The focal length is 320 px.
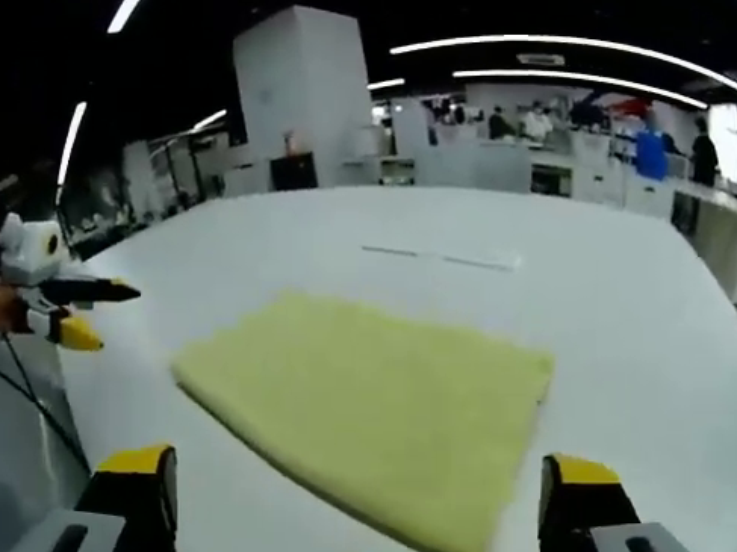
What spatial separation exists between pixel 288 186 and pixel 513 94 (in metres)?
5.027

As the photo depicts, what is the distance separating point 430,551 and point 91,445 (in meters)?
0.352

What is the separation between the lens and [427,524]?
15.6 cm

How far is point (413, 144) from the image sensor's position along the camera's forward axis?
2419mm

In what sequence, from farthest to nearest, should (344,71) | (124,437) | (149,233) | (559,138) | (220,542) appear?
1. (559,138)
2. (344,71)
3. (149,233)
4. (124,437)
5. (220,542)

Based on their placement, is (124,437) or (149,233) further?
(149,233)

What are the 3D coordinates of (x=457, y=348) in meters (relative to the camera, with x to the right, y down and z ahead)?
(0.092, 0.073, 0.314)

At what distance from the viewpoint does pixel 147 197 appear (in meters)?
4.327

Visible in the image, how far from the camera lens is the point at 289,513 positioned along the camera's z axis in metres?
0.170

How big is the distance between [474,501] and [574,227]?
665 mm

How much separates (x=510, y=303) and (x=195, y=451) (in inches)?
15.29

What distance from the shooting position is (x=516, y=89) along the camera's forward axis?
16.457 feet

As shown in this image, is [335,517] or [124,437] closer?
[335,517]

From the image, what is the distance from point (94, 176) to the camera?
351.3 cm

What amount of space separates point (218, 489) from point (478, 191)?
1058 millimetres

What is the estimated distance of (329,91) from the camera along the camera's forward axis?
2.746 m

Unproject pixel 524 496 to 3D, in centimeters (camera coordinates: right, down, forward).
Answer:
(10.8, 14.4, 16.0)

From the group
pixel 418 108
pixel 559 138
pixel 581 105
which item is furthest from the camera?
pixel 581 105

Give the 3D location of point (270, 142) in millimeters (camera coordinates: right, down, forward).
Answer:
(-975, -1378, 2971)

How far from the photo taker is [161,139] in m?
4.283

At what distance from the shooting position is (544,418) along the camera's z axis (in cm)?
21.7

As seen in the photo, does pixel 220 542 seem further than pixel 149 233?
No

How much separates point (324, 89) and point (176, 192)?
11.578 feet
